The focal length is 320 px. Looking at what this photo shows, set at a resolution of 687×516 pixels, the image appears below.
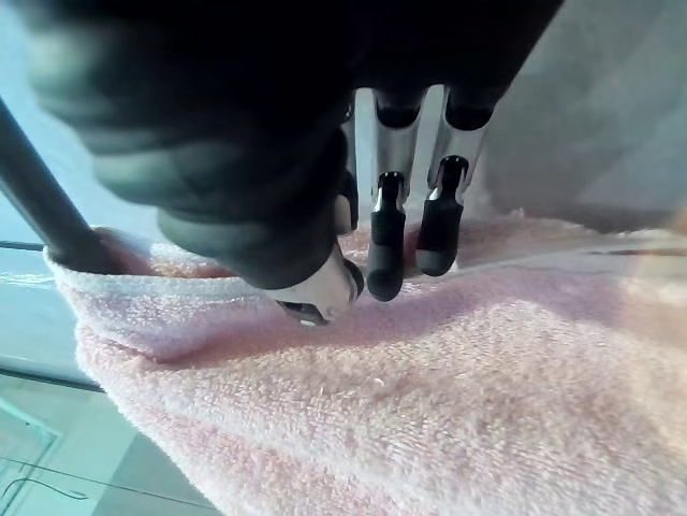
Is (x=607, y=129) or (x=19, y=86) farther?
(x=19, y=86)

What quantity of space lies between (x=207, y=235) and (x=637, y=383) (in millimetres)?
206

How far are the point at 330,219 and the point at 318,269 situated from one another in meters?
0.015

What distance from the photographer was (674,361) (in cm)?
15.3

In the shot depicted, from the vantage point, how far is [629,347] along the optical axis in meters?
0.161

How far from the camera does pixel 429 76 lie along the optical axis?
0.217 feet

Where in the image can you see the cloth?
[483, 397]

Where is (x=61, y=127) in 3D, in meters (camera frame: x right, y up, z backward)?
(-0.108, 0.057, -0.129)

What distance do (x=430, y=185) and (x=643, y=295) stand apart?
0.128 metres

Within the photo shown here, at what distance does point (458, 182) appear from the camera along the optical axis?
0.120 m

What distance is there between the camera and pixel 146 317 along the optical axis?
0.391 feet

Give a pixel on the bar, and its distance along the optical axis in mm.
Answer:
[42,215], 105 mm

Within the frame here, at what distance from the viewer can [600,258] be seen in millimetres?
151

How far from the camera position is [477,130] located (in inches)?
4.01

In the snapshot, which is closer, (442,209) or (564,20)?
(564,20)

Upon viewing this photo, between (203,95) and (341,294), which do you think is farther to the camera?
(341,294)

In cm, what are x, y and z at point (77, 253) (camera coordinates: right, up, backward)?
(-9.5, 0.6, -12.0)

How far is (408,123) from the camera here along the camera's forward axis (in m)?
0.107

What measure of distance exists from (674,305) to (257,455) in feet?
0.665
